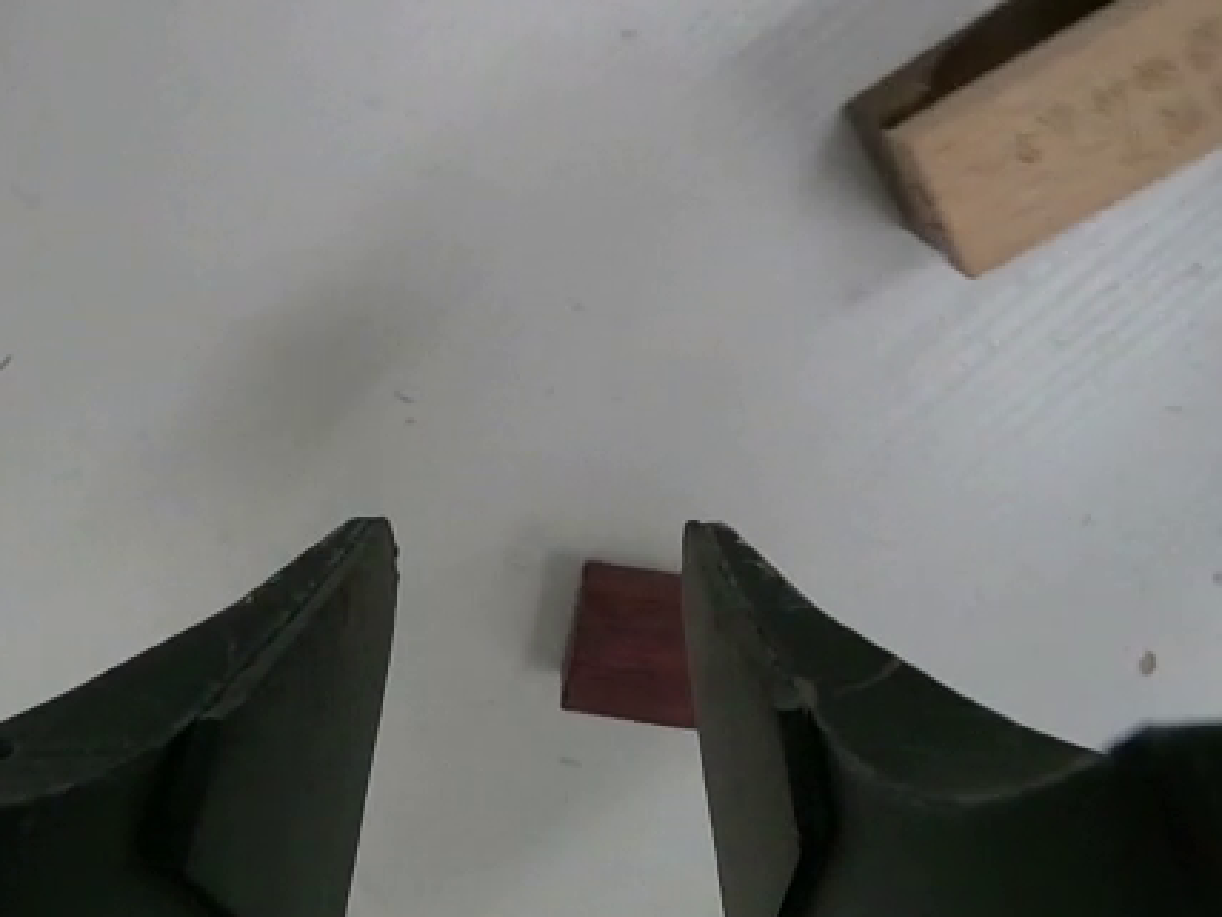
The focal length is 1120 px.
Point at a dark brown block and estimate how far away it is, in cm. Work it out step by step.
Location: (626, 661)
Edge pixels: (625, 717), (648, 573)
Span in pixels = sqrt((648 - 625)**2 + (717 - 573)**2) = 146 px
Real span ~ 3.1 cm
Depth = focal length * real span / span in pixels = 1120 * 3.1 / 146 = 23.8 cm
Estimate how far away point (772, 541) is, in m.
0.237
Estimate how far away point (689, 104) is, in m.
0.205
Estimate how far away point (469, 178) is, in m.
0.209
